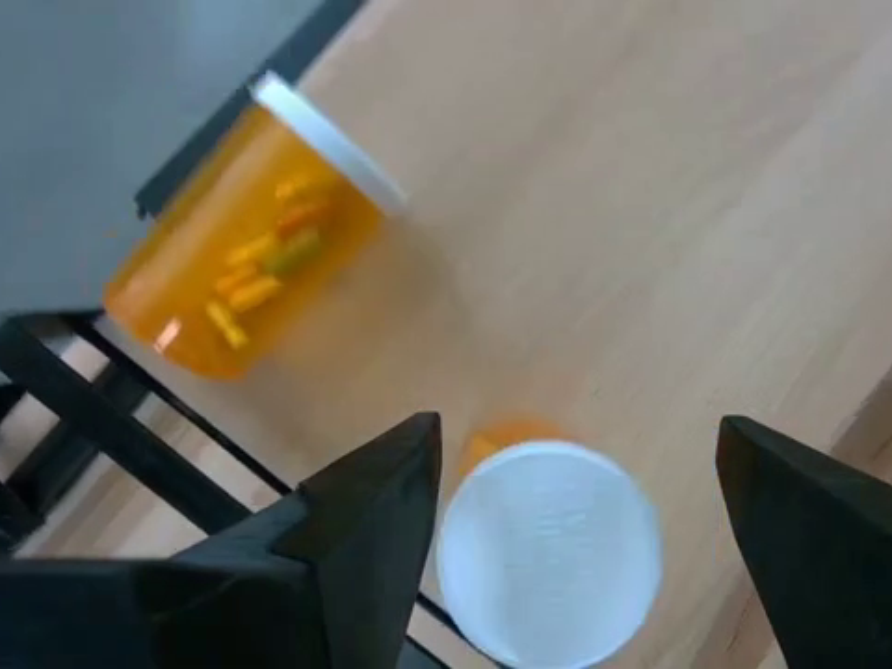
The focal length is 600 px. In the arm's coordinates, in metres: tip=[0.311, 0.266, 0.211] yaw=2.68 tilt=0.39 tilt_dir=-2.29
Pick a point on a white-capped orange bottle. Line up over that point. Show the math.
White-capped orange bottle: pixel (547, 545)
Where the gripper would land: (593, 444)
Error right in the image ≈ -0.009 m
Error up in the image ≈ -0.015 m
Image right, in the arm's axes = (cos(yaw), sin(yaw)) = (cos(2.68), sin(2.68)) = (-0.895, 0.445)
Image up, in the arm's axes = (-sin(yaw), cos(yaw)) = (-0.445, -0.895)
Move = error right × image right + error up × image up = -0.009 × (-0.895, 0.445) + (-0.015) × (-0.445, -0.895) = (0.015, 0.009) m
Goal = tip + move = (0.311, 0.266) + (0.015, 0.009) = (0.326, 0.275) m
Length of the move = √(0.015² + 0.009²) = 0.017 m
Lined up already (within 0.02 m)? 0.017 < 0.02, so yes
